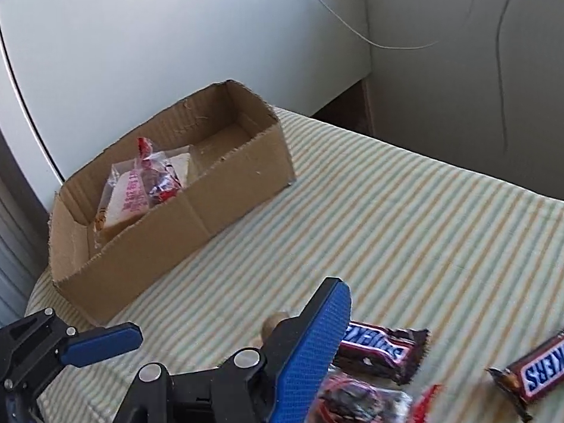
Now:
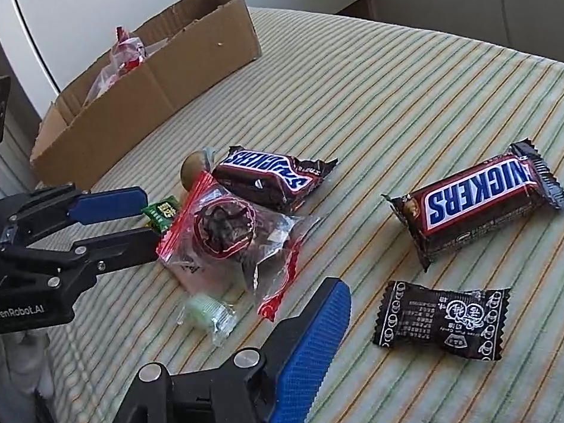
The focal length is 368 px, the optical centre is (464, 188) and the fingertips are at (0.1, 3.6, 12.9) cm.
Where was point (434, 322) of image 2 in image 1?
out of view
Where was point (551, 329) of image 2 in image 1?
out of view
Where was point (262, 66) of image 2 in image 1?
[304, 197]
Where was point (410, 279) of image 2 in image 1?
out of view
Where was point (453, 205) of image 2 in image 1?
[543, 375]
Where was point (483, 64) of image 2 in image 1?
[528, 219]
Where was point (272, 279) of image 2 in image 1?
out of view
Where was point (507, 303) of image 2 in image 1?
out of view
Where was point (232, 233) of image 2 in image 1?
[364, 414]
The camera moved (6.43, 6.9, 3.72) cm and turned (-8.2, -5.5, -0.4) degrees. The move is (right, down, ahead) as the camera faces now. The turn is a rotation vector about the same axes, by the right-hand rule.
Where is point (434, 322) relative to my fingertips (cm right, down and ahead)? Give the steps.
Same point in image 1: out of view, so can't triangulate
Estimated depth: about 12.7 cm
Right of the camera: about -1.1 cm
Down from the camera: about 4.9 cm
Offset = (right, down, depth) - fingertips = (-1.1, 4.9, 12.7) - (0.1, 3.6, 12.9) = (-1.2, 1.3, -0.2) cm
Would closing now pinch that exact spot? maybe
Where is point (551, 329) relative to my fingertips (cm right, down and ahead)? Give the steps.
Same point in image 1: out of view, so can't triangulate
Estimated depth: about 13.0 cm
Right of the camera: about 3.3 cm
Down from the camera: about 5.4 cm
Offset = (right, down, depth) - fingertips = (3.3, 5.4, 13.0) - (0.1, 3.6, 12.9) = (3.2, 1.8, 0.1) cm
Would closing now pinch that exact spot? maybe
